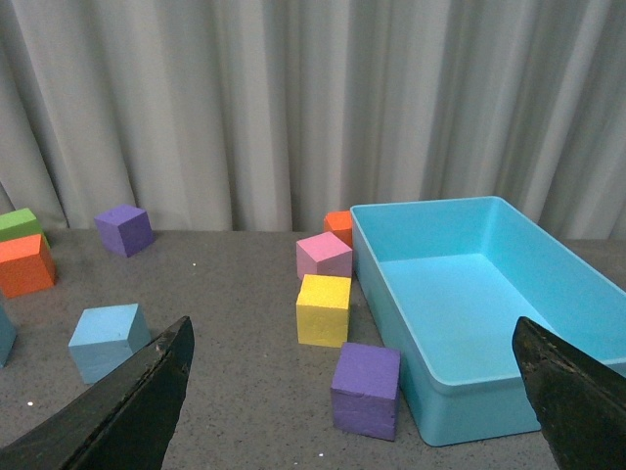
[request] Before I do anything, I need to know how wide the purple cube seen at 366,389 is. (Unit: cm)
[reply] 5.9
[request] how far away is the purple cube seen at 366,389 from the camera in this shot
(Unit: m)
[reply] 0.344
